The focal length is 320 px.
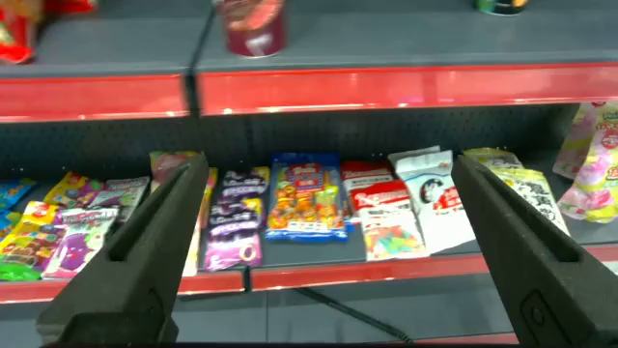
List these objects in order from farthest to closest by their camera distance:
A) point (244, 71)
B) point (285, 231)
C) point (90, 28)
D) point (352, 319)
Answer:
point (352, 319)
point (285, 231)
point (90, 28)
point (244, 71)

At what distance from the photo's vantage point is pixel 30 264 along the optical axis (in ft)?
2.00

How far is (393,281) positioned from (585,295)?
99.8 cm

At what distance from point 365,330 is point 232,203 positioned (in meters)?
0.55

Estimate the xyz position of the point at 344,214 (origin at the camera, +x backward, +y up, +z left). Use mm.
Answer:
(-662, -70, -77)

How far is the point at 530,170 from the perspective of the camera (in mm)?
756

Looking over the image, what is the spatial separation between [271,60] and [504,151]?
74.4 centimetres

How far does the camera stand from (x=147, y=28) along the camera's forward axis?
0.37m

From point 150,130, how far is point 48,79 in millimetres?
425

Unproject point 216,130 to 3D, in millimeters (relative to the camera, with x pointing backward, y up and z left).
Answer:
(-720, 115, 207)

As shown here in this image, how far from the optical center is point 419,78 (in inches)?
12.48

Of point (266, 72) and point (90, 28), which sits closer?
point (266, 72)

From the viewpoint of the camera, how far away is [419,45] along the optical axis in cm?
34.2

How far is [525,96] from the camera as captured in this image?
1.083 ft

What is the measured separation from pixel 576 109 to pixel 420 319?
0.68 metres

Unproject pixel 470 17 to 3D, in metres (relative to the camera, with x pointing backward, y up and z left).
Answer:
(-0.400, 0.208, -0.209)

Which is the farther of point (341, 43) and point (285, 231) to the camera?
point (285, 231)

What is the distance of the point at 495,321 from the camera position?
3.063 feet

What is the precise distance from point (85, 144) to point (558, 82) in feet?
2.87

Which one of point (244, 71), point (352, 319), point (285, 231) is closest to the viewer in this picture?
point (244, 71)

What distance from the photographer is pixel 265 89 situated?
12.20 inches

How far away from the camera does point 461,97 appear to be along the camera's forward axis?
0.33 metres

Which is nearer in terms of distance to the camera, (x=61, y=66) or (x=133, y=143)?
(x=61, y=66)
